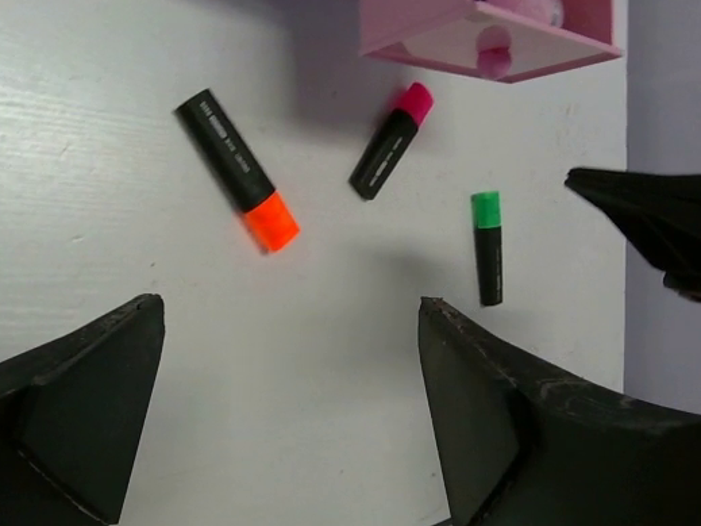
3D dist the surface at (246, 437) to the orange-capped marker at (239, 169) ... 168 mm
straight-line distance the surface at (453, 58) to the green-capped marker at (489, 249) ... 226 mm
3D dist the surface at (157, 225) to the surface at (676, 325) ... 701 mm
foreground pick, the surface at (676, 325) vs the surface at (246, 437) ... the surface at (246, 437)
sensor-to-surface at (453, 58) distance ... 304 mm
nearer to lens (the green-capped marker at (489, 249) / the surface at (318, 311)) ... the surface at (318, 311)
